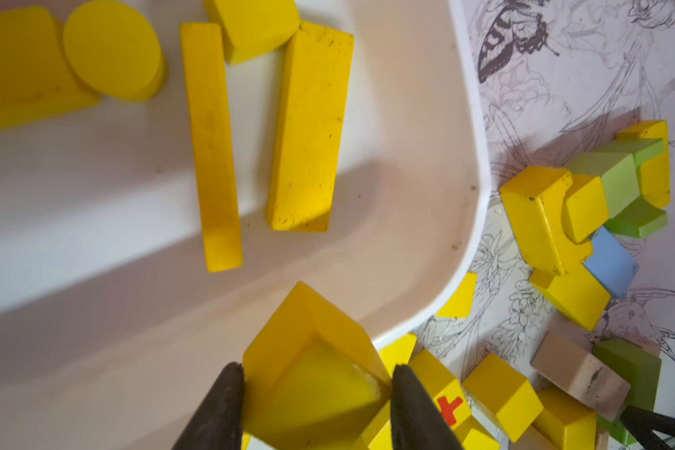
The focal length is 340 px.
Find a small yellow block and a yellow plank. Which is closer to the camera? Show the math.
Small yellow block: at (502, 389), depth ≈ 21.0 cm
Yellow plank: at (320, 47), depth ≈ 15.2 cm
Compare the depths: 15.2 < 21.0
Answer: yellow plank
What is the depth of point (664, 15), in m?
0.250
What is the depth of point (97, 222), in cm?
15.0
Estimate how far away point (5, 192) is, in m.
0.138
